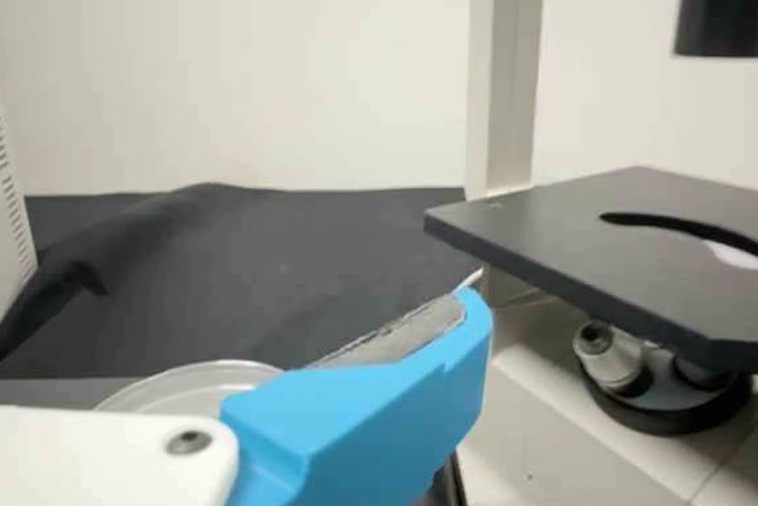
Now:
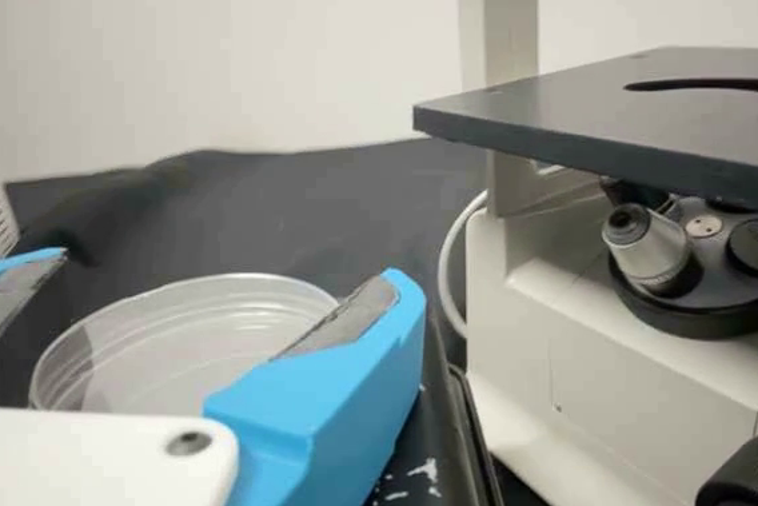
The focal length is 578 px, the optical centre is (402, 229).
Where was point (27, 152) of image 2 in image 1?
[38, 172]
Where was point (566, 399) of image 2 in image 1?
[536, 470]
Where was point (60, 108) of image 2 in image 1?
[76, 133]
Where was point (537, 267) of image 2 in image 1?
[519, 352]
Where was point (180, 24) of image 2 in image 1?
[201, 67]
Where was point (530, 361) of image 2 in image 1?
[508, 433]
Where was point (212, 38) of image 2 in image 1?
[230, 82]
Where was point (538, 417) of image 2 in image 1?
[511, 483]
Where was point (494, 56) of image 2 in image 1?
[495, 166]
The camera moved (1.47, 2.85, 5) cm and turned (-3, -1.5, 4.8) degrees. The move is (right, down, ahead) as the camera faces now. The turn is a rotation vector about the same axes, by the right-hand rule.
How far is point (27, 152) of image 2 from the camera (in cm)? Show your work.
In image 1: (38, 172)
Lens distortion: small
With the camera's turn undone = (38, 172) rotated by (3, 1.5, -4.8) degrees = (52, 172)
Shift in x = 52 - 27 = 25 px
Pixels from centre = 52 - 402 = -350 px
Depth = (focal length × move right - pixels from centre × move ahead) / shift = (578 × 1.47 - (-350) × 5) / 25 = (849.66 - (-1750)) / 25 = 2599.66 / 25 = 104.0 cm
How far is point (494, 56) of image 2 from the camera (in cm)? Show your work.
In image 1: (495, 166)
Lens distortion: small
With the camera's turn undone = (495, 166) rotated by (3, 1.5, -4.8) degrees = (504, 127)
Shift in y = 127 - 56 = 71 px
Pixels from centre = 127 - 229 = -102 px
Depth = (focal length × move down - pixels from centre × move ahead) / shift = (578 × 2.85 - (-102) × 5) / 71 = (1647.3 - (-510)) / 71 = 2157.3 / 71 = 30.4 cm
